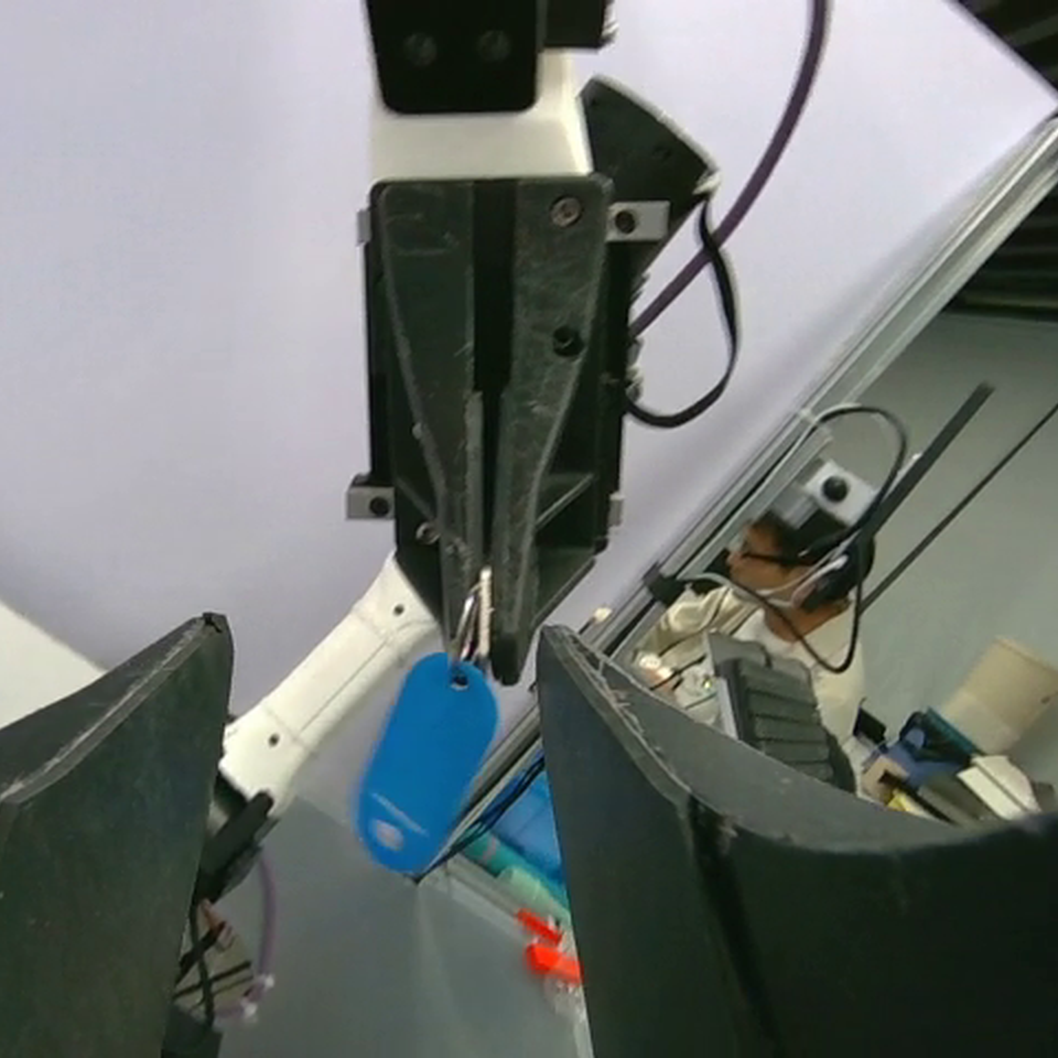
[request] How much does the blue tag measure along its longest side? Use a full sentence.
[reply] Lengthwise, the blue tag comes in at around 4.1 centimetres.
[request] Find the distance between the blue tag and the camera. Use a full sentence.
[reply] The blue tag lies at roughly 16.6 centimetres from the camera.
[request] What width must the gripper clear to close on the blue tag? Use a full sentence.
[reply] For the blue tag, the width is 1.9 centimetres.
